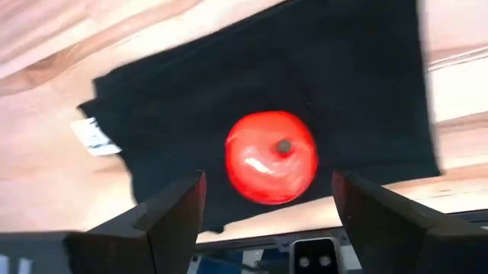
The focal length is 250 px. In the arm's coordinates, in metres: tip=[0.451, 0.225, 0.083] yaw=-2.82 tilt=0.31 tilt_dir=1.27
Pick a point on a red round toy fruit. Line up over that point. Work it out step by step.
Red round toy fruit: pixel (270, 144)
Going straight down, the gripper lands at: (280, 128)
Error right in the image ≈ -0.004 m
Error up in the image ≈ -0.007 m
Image right, in the arm's axes = (cos(yaw), sin(yaw)) = (cos(-2.82), sin(-2.82)) = (-0.949, -0.316)
Image up, in the arm's axes = (-sin(yaw), cos(yaw)) = (0.316, -0.949)
Move = error right × image right + error up × image up = -0.004 × (-0.949, -0.316) + (-0.007) × (0.316, -0.949) = (0.002, 0.008) m
New position = tip + move = (0.451, 0.225) + (0.002, 0.008) = (0.453, 0.233) m
Distance to move = √(0.002² + 0.008²) = 0.008 m
Lined up before the move (within 0.02 m)? 0.008 < 0.02, so yes
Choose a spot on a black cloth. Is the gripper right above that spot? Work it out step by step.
Black cloth: pixel (317, 60)
Going straight down, the gripper lands at: (280, 128)
Error right in the image ≈ 0.017 m
Error up in the image ≈ 0.031 m
Image right, in the arm's axes = (cos(yaw), sin(yaw)) = (cos(-2.82), sin(-2.82)) = (-0.949, -0.316)
Image up, in the arm's axes = (-sin(yaw), cos(yaw)) = (0.316, -0.949)
Move = error right × image right + error up × image up = 0.017 × (-0.949, -0.316) + 0.031 × (0.316, -0.949) = (-0.006, -0.035) m
New position = tip + move = (0.451, 0.225) + (-0.006, -0.035) = (0.445, 0.190) m
Distance to move = √((-0.006)² + (-0.035)²) = 0.036 m
Lined up (within 0.02 m)? 0.036 ≥ 0.02, so no
